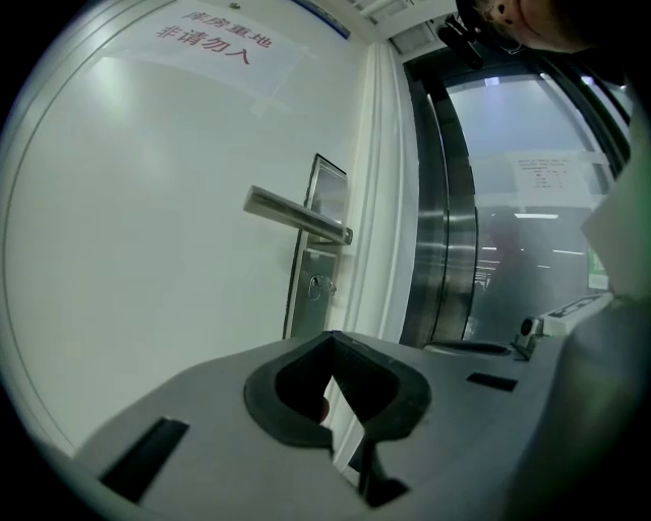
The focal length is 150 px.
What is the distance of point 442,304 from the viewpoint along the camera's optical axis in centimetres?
44.1

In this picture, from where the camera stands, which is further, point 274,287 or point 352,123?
point 352,123

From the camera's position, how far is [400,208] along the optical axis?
29.3 cm

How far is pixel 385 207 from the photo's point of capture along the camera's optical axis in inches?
10.78

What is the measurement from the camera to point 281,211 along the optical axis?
12.7 cm

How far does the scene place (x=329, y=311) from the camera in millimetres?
252

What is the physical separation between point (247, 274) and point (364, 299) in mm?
191

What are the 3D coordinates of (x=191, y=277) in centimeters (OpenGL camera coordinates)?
(-14.1, -1.8, -12.9)

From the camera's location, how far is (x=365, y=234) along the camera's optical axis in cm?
25.5

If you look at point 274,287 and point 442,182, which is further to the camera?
point 442,182

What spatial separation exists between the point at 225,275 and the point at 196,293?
0.037 metres

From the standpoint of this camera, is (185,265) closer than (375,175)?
Yes

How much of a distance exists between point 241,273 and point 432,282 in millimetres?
499

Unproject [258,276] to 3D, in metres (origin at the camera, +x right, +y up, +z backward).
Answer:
(-0.083, -0.020, -0.177)

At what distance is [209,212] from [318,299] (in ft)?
0.604

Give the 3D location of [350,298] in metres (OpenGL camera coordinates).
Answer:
(0.038, -0.064, -0.245)

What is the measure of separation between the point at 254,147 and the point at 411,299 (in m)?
0.518

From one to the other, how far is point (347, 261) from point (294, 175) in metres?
0.154

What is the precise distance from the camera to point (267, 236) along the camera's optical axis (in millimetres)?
180

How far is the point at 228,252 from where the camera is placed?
153mm

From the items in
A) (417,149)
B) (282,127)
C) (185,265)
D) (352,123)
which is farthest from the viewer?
(417,149)

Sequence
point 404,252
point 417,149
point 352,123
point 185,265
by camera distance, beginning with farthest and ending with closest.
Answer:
point 417,149
point 404,252
point 352,123
point 185,265

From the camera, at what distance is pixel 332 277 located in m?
0.244
